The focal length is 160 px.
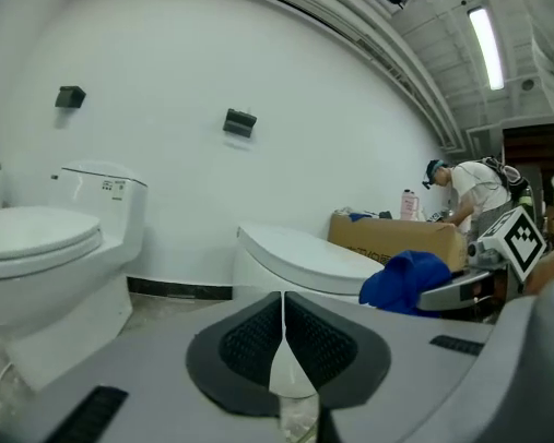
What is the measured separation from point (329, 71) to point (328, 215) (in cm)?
130.8

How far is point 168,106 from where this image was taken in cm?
72.1

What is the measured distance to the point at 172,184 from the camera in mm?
793

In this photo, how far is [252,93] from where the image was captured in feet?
2.94

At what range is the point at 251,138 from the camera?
3.069 ft

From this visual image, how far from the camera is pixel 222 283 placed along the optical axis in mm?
942

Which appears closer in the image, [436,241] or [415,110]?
[436,241]

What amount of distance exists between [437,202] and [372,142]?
233.6cm

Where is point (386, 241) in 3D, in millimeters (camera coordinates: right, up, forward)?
(584, -114, 785)

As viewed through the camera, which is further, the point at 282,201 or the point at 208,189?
the point at 282,201

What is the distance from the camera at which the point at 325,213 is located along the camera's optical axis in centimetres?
120.4

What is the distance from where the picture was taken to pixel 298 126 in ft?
3.44

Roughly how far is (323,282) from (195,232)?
0.78 meters

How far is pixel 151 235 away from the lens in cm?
77.2

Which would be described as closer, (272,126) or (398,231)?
(398,231)

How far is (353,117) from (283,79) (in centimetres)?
72.2

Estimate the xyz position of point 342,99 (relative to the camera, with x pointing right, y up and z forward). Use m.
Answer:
(0.577, 1.081, 1.189)

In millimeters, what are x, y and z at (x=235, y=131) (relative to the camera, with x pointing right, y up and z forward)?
(-246, 525, 875)

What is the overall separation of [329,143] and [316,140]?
130 mm

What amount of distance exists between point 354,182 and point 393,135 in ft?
3.29

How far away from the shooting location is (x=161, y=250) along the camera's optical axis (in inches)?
31.42

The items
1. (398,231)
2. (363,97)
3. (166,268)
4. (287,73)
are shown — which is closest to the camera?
(398,231)

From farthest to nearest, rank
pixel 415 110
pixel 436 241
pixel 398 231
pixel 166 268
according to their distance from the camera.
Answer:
pixel 415 110 > pixel 166 268 > pixel 398 231 > pixel 436 241
